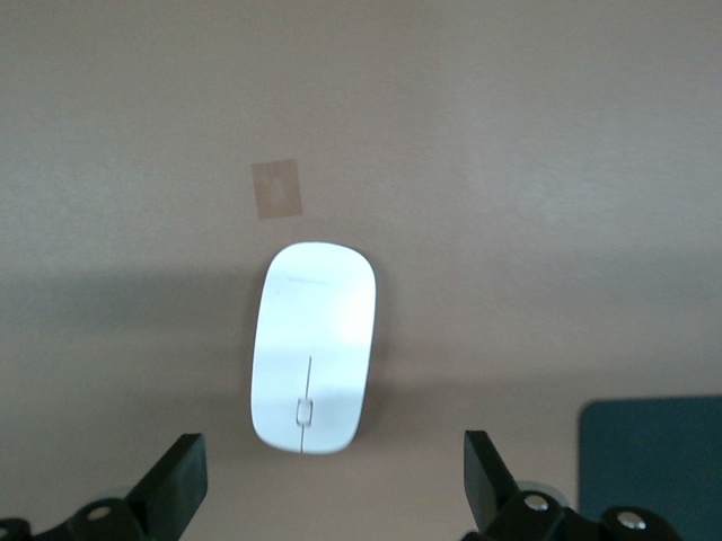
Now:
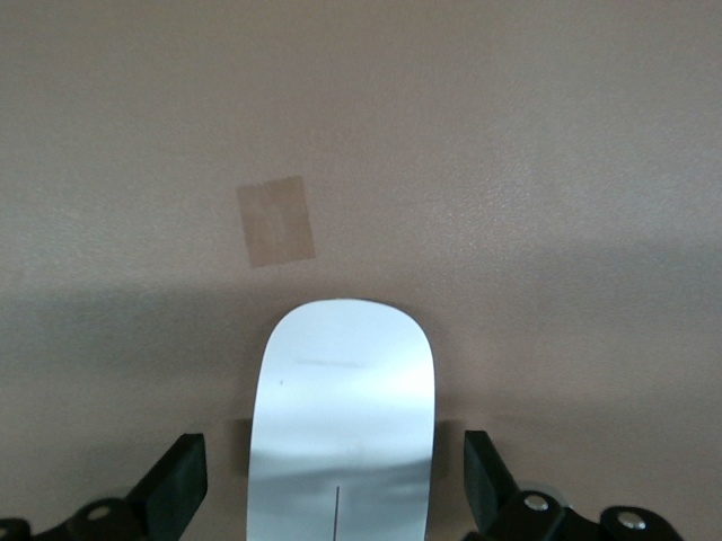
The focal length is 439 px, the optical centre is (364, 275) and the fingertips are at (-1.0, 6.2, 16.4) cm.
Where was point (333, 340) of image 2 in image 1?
[311, 268]
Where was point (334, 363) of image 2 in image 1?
[311, 281]
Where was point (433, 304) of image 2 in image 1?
[380, 251]
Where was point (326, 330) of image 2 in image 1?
[307, 262]
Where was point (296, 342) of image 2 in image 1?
[287, 267]
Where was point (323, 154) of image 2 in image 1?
[310, 145]
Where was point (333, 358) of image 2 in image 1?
[311, 278]
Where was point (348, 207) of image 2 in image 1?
[326, 182]
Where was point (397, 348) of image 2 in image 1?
[352, 275]
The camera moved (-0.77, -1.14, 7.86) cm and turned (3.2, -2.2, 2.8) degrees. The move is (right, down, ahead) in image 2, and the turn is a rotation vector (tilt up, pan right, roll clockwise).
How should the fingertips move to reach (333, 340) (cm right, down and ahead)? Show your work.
Same point in image 1: (311, 268)
Lens distortion: small
Without the rotation = (311, 268) rotated by (-3.2, 2.2, -2.8) degrees = (328, 295)
Disparity in y = 295 - 340 = -45 px
Pixels from centre = 295 - 275 = 20 px
Depth = (focal length * move down - pixels from centre * move ahead) / disparity = (439 * (-1.14) - 20 * 7.86) / (-45) = (-500.46 - 157.2) / (-45) = -657.66 / (-45) = 14.6 cm
Right of the camera = (x - centre x) * depth / focal length = (333 - 364) * 14.6 / 439 = -1.0 cm
Down from the camera = (y - centre y) * depth / focal length = (340 - 275) * 14.6 / 439 = 2.2 cm
From the fingertips = (right, down, depth) - fingertips = (-1.0, 2.2, 14.6) - (-1.0, 6.2, 16.4) = (0.0, -4.0, -1.8) cm
If I closed now, would that point be between the fingertips? no
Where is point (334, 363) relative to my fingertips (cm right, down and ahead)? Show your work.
Same point in image 1: (311, 281)
Lens distortion: small
Without the rotation = (311, 281) rotated by (-3.2, 2.2, -2.8) degrees = (329, 308)
Disparity in y = 308 - 363 = -55 px
Pixels from centre = 308 - 275 = 33 px
Depth = (focal length * move down - pixels from centre * move ahead) / disparity = (439 * (-1.14) - 33 * 7.86) / (-55) = (-500.46 - 259.38) / (-55) = -759.84 / (-55) = 13.8 cm
Right of the camera = (x - centre x) * depth / focal length = (334 - 364) * 13.8 / 439 = -0.9 cm
Down from the camera = (y - centre y) * depth / focal length = (363 - 275) * 13.8 / 439 = 2.8 cm
From the fingertips = (right, down, depth) - fingertips = (-0.9, 2.8, 13.8) - (-1.0, 6.2, 16.4) = (0.1, -3.4, -2.6) cm
If I closed now, would that point be between the fingertips? no
